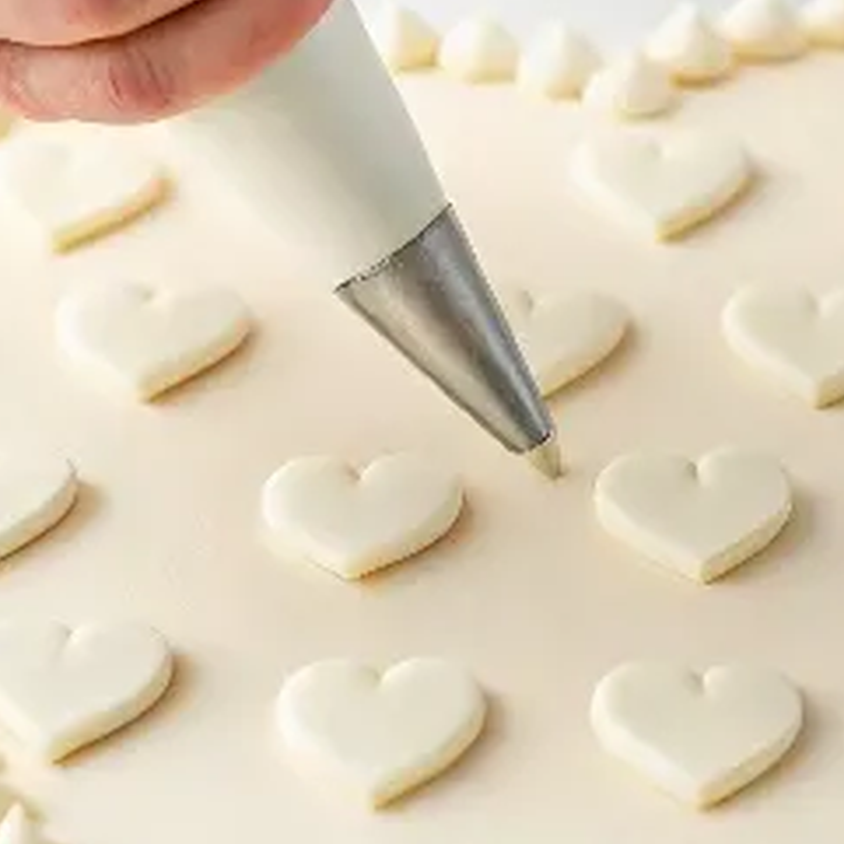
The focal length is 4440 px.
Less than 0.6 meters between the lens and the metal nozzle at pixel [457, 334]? No.
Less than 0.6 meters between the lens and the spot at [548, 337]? No.
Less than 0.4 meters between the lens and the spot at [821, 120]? No.
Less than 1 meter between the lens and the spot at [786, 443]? Yes.
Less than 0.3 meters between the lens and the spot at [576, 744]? No.
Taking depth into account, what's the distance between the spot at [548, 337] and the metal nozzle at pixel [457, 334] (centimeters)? 4.9 centimeters.
